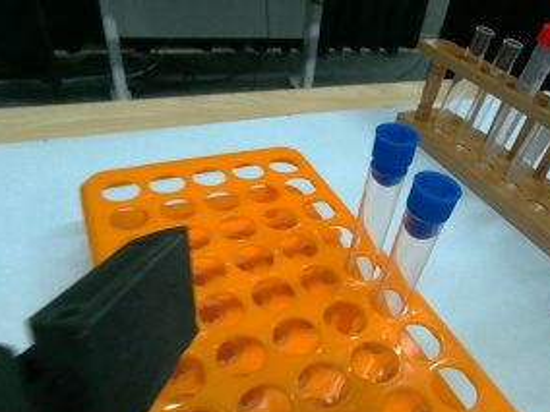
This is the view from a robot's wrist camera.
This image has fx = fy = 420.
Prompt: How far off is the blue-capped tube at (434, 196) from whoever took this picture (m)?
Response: Looks like 0.135 meters.

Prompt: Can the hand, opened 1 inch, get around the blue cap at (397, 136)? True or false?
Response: True

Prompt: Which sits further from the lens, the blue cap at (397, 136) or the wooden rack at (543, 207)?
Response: The wooden rack sits farther back.

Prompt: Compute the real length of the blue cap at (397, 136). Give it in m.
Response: Around 0.023 meters long.

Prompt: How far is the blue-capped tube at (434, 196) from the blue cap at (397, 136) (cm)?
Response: 3.1 centimeters or so.

